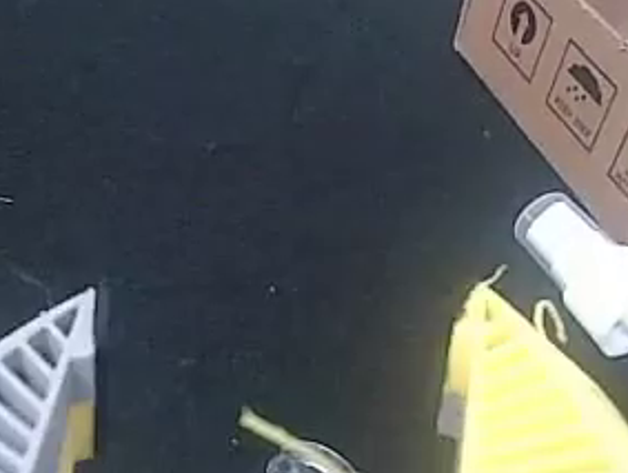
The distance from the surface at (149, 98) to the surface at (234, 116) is 1.2 in.
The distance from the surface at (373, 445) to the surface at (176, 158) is 4.7 in.
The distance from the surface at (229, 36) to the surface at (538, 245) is 5.7 in.
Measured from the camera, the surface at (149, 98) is 13.8 in away.
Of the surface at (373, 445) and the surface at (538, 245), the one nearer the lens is the surface at (373, 445).
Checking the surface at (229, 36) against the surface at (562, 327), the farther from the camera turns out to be the surface at (229, 36).
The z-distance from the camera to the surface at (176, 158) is 12.9 in.
